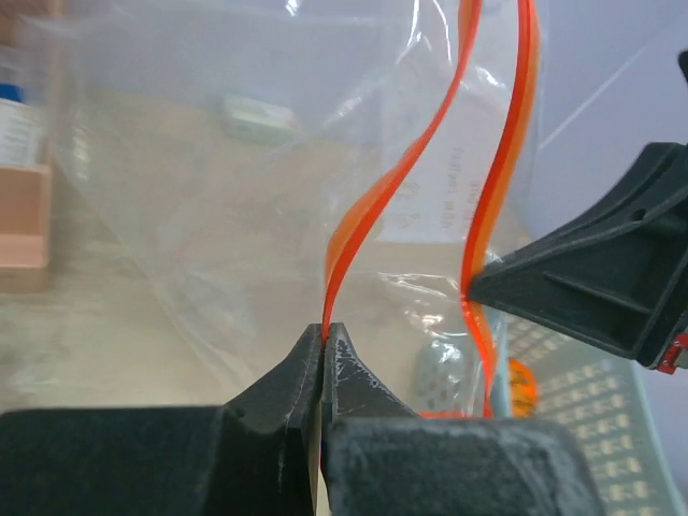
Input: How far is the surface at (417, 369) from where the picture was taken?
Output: about 51.9 cm
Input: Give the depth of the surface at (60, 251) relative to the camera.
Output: about 39.3 cm
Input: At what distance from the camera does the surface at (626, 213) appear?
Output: about 19.1 cm
